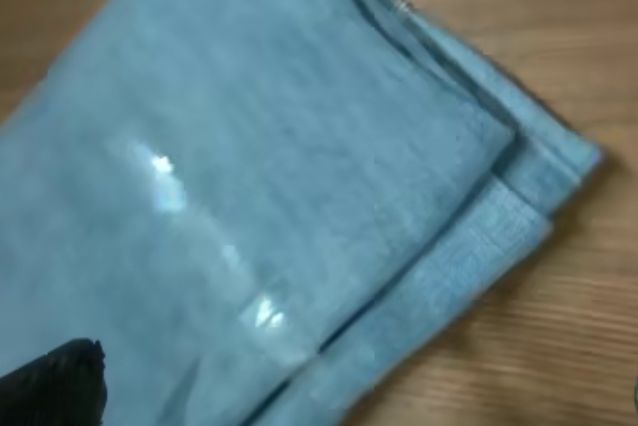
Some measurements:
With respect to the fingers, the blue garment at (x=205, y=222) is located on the left.
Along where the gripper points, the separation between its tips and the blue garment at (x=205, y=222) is 0.093 metres.
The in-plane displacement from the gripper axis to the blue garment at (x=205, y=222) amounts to 0.058 metres to the left and 0.028 metres down.
